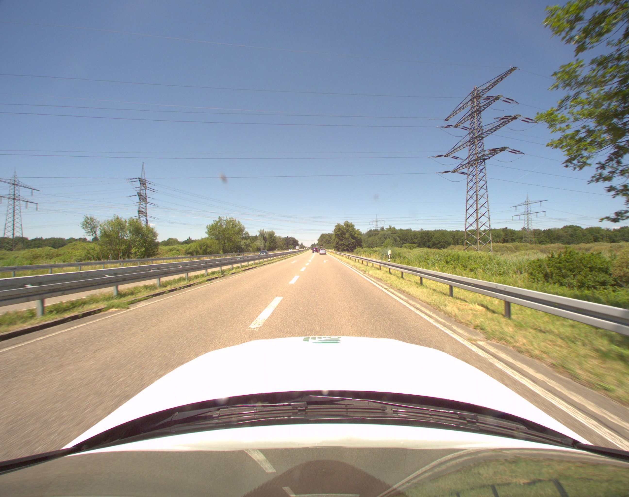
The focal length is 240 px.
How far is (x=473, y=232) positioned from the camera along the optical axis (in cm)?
3147

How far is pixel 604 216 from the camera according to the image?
616 centimetres

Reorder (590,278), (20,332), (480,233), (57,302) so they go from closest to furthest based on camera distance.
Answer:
(20,332) < (57,302) < (590,278) < (480,233)

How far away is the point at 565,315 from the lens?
11.4ft

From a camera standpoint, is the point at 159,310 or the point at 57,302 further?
the point at 57,302

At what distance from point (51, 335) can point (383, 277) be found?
10702mm

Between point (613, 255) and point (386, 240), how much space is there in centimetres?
2578

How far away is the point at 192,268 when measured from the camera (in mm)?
11719

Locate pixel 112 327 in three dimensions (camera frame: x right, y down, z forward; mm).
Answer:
(-4194, 1608, 4789)

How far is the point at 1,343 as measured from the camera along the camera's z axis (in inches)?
163

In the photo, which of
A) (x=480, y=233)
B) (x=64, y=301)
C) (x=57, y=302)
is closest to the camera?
(x=64, y=301)

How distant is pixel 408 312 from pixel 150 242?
140 feet

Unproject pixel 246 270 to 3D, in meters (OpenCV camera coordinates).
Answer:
(-5.27, 1.71, 17.05)

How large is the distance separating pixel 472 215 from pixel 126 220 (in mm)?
50828

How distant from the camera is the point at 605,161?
6.50 metres

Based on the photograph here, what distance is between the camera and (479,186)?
31.0 meters

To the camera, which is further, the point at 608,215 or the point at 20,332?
the point at 608,215

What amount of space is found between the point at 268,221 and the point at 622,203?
6263 cm

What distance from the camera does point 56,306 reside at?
6.21 m

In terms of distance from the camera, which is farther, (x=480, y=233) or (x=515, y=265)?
(x=480, y=233)

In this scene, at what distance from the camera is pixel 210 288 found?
9.40 meters

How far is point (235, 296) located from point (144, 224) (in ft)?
131

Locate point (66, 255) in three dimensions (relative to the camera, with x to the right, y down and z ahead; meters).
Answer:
(-37.50, 1.30, 34.93)
